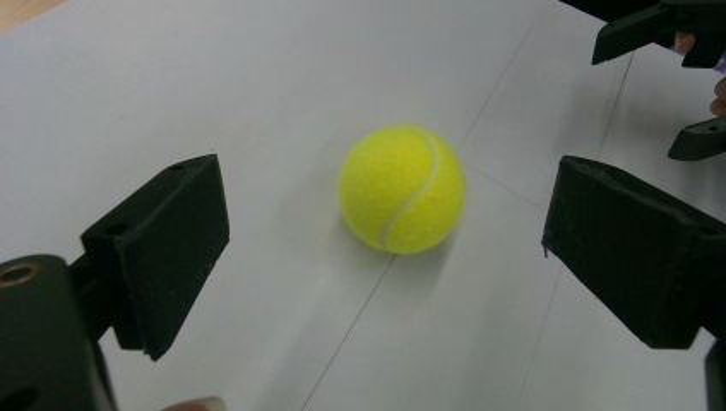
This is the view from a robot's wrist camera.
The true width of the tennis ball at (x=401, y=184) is 0.062 metres.
